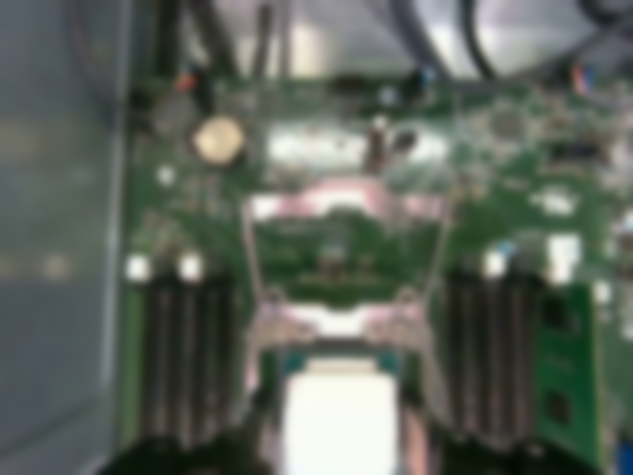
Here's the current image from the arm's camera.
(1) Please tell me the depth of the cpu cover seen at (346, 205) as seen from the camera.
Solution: 16.5 centimeters
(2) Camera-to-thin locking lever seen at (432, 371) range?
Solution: 14.4 centimeters
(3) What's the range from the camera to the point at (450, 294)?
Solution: 16.0 centimeters
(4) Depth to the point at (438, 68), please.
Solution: 14.3 centimeters
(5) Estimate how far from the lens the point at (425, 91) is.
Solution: 15.8 centimeters
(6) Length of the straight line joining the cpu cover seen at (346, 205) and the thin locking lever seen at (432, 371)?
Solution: 7.3 centimeters
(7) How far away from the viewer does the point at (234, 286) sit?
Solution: 16.3 centimeters
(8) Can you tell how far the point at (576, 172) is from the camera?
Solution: 16.6 centimeters
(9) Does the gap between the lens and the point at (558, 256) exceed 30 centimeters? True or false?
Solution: false
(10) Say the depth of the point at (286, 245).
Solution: 16.5 centimeters
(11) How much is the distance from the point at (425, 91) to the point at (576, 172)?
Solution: 7.5 centimeters
